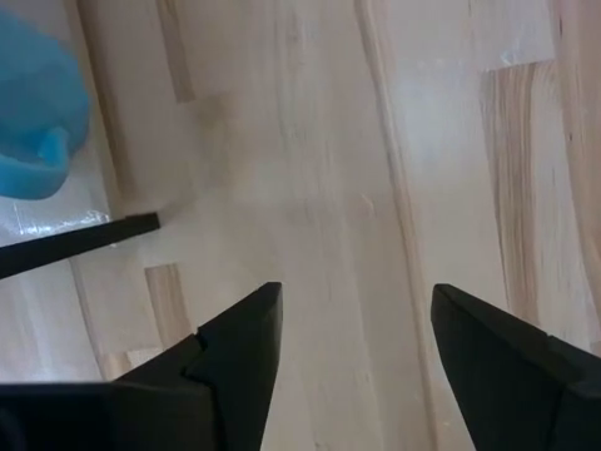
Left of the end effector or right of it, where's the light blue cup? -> left
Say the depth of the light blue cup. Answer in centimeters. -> approximately 14.9 cm
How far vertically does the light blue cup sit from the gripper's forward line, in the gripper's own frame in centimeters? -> up by 5.2 cm
